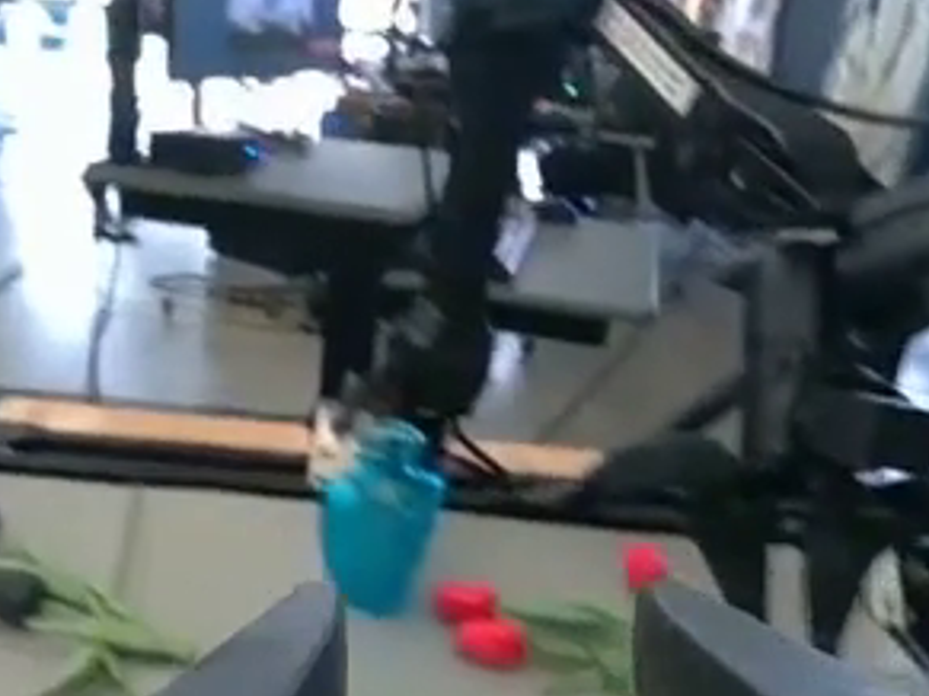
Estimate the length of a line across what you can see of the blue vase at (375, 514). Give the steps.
Physical size: about 7.6 cm
Edge pixels: (324, 499), (431, 532)
Size in pixels = sqrt((431 - 324)^2 + (532 - 499)^2) = 112 px
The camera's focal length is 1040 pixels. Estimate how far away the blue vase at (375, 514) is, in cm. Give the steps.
Depth = focal length * physical size / size in pixels = 1040 * 7.6 / 112 = 70.6 cm
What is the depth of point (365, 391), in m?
0.831
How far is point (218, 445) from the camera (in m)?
0.920
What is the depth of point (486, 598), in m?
0.720
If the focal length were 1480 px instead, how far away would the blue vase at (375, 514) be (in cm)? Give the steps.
Depth = focal length * physical size / size in pixels = 1480 * 7.6 / 112 = 100.4 cm
